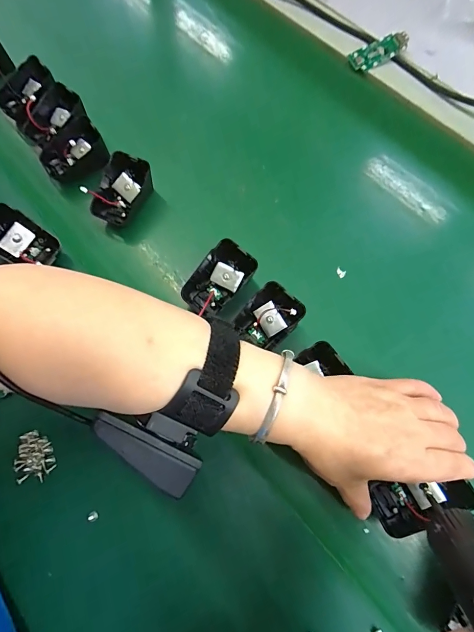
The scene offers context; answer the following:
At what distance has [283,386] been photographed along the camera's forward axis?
20.1cm

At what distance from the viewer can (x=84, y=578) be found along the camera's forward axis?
265mm

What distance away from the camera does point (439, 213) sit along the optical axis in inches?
17.48

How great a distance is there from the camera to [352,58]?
42.4cm

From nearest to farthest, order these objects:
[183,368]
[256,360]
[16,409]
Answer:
[183,368]
[256,360]
[16,409]

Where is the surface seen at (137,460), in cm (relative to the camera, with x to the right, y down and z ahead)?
(-5.9, 8.6, 20.3)

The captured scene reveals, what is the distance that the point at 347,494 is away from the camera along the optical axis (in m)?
0.246

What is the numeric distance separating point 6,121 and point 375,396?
0.515 metres

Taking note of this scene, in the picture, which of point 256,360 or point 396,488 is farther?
point 396,488

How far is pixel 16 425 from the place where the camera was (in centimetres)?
31.9

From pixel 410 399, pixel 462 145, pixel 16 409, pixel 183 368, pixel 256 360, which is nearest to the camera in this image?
pixel 183 368

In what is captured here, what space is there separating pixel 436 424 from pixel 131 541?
0.249 m

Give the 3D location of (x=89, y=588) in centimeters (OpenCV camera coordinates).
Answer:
(-11.3, 20.8, 26.1)

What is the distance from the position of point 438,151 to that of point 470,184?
54 mm

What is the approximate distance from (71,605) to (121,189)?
358 mm

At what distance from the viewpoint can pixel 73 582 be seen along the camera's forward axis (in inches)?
10.39

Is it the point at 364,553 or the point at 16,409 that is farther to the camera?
the point at 16,409

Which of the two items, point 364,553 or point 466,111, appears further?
point 466,111

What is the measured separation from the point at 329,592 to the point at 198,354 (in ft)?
0.713

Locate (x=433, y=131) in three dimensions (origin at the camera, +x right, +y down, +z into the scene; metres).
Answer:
(0.223, -0.209, 0.387)

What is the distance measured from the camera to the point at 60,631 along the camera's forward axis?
249 millimetres

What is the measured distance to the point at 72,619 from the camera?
0.252 m

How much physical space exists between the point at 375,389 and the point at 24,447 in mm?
287
